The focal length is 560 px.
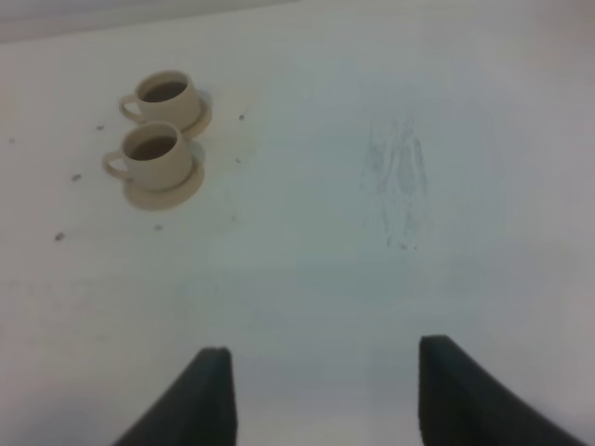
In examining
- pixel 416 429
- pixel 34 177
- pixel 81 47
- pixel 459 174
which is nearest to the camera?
pixel 416 429

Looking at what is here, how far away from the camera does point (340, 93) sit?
593 mm

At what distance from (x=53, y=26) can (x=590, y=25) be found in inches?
26.21

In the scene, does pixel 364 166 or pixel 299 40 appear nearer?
pixel 364 166

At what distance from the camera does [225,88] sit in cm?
62.8

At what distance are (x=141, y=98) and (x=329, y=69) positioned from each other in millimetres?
205

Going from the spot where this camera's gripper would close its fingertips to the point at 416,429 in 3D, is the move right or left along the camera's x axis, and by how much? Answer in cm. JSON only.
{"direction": "right", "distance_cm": 7.3}

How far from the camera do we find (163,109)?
1.825ft

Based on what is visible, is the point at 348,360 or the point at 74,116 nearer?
the point at 348,360

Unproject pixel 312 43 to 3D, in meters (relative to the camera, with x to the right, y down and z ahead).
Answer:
(0.020, -0.215, 0.660)

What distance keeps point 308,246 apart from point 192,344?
0.122m

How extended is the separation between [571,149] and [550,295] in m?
0.157

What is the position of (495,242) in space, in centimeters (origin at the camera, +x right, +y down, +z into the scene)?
(15.8, 1.2, 44.6)

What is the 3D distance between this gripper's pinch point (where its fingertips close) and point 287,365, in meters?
0.291

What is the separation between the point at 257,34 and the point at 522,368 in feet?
1.621

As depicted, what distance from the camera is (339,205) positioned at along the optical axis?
49.2 centimetres

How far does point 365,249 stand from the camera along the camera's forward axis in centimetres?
45.8

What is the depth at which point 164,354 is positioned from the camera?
1.385 feet

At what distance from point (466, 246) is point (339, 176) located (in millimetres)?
133

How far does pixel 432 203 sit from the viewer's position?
0.479 meters

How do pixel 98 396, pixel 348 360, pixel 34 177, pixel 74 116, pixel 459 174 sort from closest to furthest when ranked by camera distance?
1. pixel 98 396
2. pixel 348 360
3. pixel 459 174
4. pixel 34 177
5. pixel 74 116

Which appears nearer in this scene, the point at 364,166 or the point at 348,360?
the point at 348,360

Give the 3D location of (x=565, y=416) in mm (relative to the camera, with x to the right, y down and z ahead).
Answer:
(49, 35, 104)

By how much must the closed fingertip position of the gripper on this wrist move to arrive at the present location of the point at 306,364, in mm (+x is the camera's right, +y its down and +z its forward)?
(3, 68, 281)

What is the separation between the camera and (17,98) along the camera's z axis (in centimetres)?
67.2

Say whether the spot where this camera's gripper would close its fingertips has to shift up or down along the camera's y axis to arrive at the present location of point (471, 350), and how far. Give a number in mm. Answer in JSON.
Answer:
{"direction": "down", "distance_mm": 55}

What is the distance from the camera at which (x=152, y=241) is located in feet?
1.632
